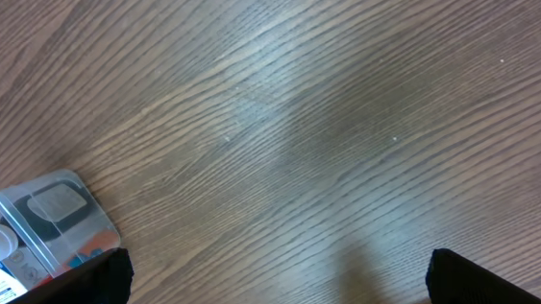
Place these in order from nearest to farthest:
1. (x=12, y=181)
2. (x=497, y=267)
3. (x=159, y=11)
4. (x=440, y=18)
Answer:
(x=440, y=18) → (x=159, y=11) → (x=497, y=267) → (x=12, y=181)

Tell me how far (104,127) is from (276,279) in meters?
0.261

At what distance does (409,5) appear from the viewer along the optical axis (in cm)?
27.5

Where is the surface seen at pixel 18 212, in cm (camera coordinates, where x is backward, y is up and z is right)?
(-26.9, -5.2, -21.7)

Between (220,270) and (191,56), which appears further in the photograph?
(220,270)

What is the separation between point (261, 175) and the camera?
1.100 ft

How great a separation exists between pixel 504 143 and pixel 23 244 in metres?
0.459

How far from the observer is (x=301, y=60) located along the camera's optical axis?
0.299 m

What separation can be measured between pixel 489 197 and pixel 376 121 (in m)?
0.143

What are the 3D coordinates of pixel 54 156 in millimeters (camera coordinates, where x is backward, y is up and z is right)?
(-358, -5, -247)

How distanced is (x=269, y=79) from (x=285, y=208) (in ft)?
0.458

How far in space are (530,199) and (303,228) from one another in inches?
9.21

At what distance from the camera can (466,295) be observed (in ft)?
0.246

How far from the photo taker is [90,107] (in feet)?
1.103

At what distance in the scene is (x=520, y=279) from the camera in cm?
33.4

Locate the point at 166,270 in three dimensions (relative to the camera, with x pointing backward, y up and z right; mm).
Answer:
(-384, -146, -127)

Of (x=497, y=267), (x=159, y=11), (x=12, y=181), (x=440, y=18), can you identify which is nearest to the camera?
(x=440, y=18)

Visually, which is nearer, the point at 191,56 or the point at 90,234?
the point at 191,56

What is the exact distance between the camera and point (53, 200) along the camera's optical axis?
31.4cm

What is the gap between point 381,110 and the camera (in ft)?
0.993

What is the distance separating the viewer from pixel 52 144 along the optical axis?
0.353 metres

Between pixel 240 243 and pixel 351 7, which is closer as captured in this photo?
pixel 351 7

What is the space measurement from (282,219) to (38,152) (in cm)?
28.8
